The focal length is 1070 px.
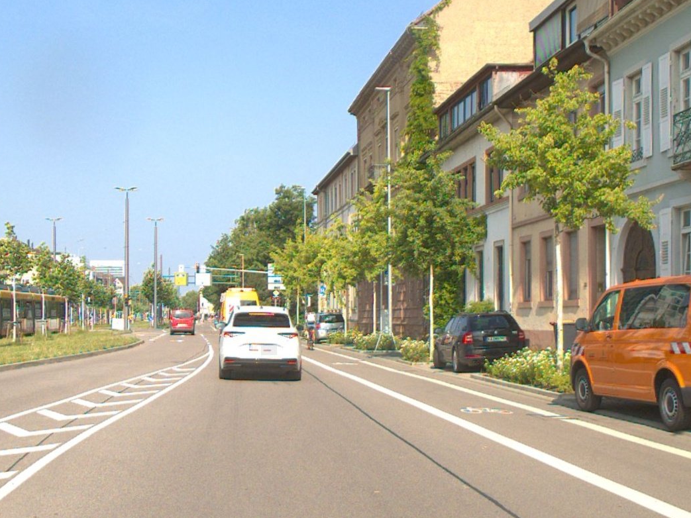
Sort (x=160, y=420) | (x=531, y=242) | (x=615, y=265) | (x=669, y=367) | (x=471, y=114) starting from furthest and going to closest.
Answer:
(x=471, y=114)
(x=531, y=242)
(x=615, y=265)
(x=160, y=420)
(x=669, y=367)

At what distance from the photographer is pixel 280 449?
40.8 ft

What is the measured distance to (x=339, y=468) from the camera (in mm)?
10981

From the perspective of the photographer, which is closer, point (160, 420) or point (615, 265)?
point (160, 420)

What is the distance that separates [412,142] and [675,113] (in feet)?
90.2

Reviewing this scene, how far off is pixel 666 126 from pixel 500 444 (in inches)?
595

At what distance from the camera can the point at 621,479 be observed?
423 inches

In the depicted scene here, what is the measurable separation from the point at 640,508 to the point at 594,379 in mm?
8172

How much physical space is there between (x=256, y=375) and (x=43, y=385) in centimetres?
471

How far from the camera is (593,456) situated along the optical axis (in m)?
12.5

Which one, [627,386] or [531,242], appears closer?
[627,386]

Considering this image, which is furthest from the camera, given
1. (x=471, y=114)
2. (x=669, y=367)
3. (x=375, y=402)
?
(x=471, y=114)

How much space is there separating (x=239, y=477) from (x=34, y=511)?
2485 millimetres

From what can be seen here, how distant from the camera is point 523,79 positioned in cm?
4186

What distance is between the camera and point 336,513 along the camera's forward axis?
332 inches

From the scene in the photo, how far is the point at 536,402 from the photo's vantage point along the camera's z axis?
67.1 feet

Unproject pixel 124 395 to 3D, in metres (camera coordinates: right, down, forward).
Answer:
(-4.29, 2.52, 20.48)

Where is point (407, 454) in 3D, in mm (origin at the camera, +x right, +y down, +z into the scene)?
(704, 2119, 12197)

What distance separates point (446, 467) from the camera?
36.6 ft

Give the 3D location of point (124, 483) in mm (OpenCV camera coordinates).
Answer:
(-2037, 1974, 9696)

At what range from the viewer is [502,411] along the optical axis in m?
18.5

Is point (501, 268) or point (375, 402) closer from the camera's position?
point (375, 402)

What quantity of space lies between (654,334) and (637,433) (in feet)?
4.37
